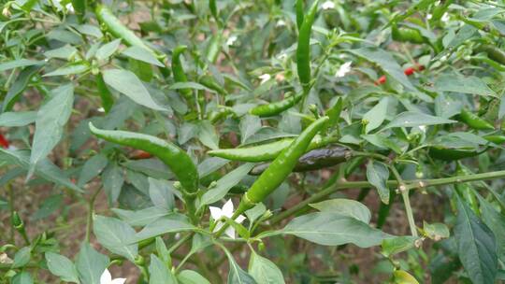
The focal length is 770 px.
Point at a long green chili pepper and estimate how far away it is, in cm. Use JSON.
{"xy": [265, 149], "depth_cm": 46.9}
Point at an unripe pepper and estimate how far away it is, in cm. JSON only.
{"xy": [158, 151], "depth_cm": 44.5}
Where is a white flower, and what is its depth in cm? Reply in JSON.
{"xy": [227, 214], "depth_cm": 45.5}
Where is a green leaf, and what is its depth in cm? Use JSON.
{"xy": [334, 230], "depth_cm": 42.3}
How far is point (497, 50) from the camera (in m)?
0.58
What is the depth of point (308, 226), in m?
0.43
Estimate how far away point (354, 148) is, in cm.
50.3
